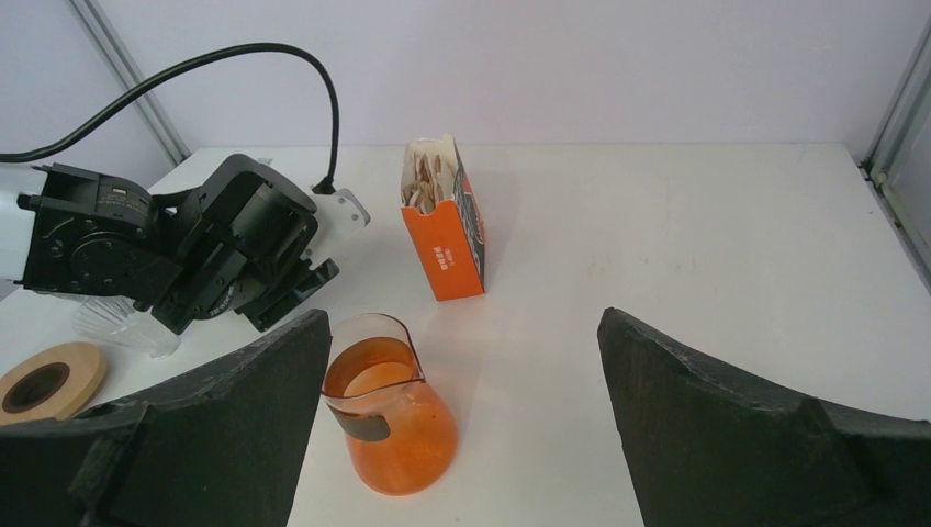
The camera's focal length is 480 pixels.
Operator: quick check: the orange box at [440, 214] left or right of the tool tip
Robot: Left
Operator: Along the gripper's pointing direction, would the orange box lie beyond a 4in advance?
Robot: Yes
